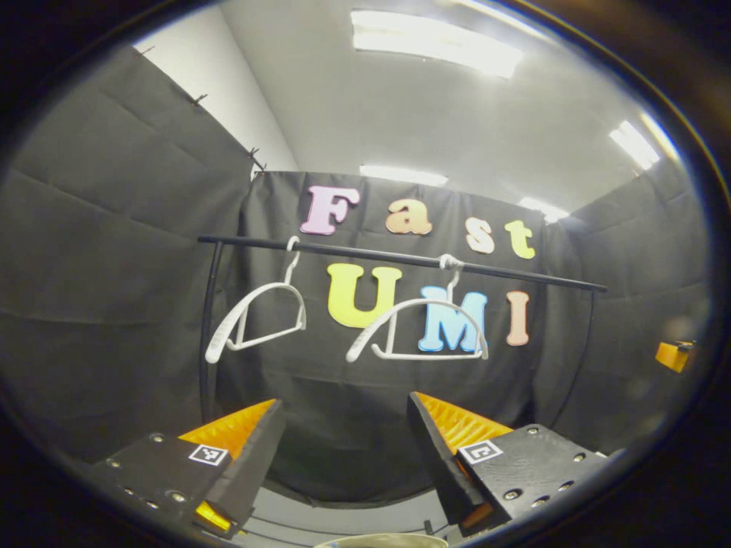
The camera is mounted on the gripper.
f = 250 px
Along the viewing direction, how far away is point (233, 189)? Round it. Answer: around 44 in
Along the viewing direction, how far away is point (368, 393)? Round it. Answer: around 35 in
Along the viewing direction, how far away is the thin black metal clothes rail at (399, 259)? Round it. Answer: around 17 in
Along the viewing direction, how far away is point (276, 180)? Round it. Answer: around 48 in
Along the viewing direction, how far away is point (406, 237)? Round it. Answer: around 46 in
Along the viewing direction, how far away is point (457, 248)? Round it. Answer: around 46 in
